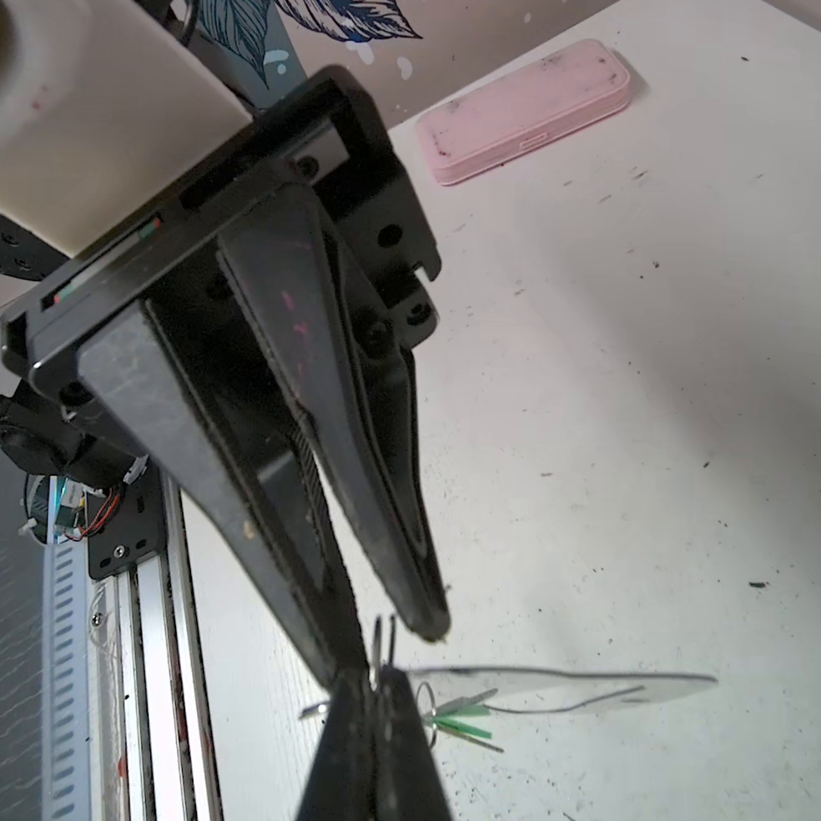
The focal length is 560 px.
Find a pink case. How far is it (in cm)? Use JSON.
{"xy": [567, 90], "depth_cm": 55.5}
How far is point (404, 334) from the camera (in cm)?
15.4
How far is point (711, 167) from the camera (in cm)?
49.2
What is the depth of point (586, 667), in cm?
34.4
